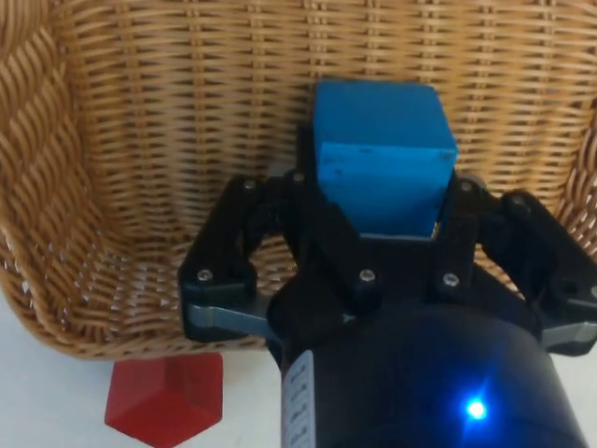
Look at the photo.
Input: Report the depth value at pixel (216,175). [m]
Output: 0.274 metres
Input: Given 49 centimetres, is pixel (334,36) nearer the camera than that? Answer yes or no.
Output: yes
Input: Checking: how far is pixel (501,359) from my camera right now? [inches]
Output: 4.5 inches
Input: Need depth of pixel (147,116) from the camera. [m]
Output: 0.252 metres
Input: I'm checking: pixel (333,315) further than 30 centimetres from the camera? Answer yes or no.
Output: no
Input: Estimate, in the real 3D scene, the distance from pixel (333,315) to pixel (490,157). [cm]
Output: 18.1 centimetres
